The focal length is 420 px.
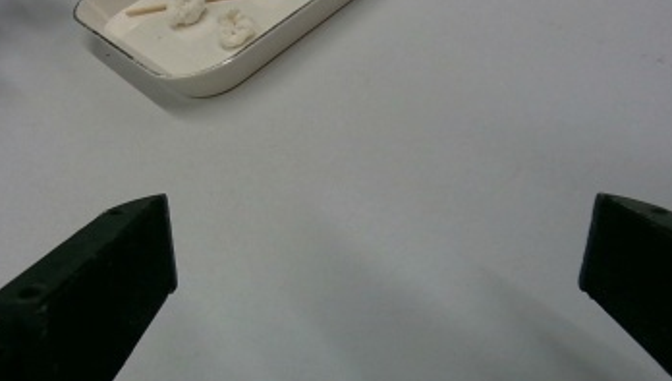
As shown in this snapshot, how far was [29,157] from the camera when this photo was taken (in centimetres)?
20.1

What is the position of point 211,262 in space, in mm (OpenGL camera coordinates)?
(-43, -25, -146)

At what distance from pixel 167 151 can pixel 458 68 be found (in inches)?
5.27

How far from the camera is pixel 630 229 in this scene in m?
0.074

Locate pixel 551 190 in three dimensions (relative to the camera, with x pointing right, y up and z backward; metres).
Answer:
(0.071, 0.000, -0.138)

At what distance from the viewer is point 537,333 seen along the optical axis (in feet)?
0.371

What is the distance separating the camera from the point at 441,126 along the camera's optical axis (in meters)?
0.164

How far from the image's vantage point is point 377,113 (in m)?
0.175

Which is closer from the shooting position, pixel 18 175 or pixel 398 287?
pixel 398 287

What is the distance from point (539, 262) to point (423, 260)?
0.111ft

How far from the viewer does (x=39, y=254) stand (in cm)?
16.3

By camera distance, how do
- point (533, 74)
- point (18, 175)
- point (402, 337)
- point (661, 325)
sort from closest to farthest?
point (661, 325), point (402, 337), point (533, 74), point (18, 175)

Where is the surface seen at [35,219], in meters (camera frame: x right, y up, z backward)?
(-0.126, -0.012, -0.175)

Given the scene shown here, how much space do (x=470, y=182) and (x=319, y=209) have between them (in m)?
0.054

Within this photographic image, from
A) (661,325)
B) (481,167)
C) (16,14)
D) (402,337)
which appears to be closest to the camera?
(661,325)

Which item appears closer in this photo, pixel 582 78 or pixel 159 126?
pixel 582 78

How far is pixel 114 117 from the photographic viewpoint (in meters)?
0.208

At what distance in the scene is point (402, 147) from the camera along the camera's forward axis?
0.161 meters

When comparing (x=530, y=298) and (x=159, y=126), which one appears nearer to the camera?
(x=530, y=298)

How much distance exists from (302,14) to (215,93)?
58 mm

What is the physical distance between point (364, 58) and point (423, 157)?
0.069 m

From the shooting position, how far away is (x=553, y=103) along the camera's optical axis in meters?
0.161

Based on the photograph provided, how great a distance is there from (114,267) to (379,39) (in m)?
0.172
